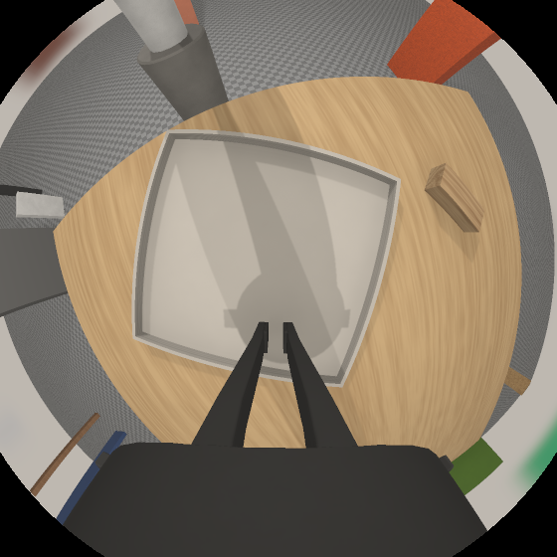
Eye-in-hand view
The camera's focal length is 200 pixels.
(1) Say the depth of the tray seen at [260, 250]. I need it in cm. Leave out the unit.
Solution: 15.4
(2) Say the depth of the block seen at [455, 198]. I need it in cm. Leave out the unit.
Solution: 12.9
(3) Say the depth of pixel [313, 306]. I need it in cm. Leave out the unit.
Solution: 16.3
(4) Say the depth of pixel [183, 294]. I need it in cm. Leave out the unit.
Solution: 15.9
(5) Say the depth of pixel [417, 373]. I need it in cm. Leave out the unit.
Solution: 18.4
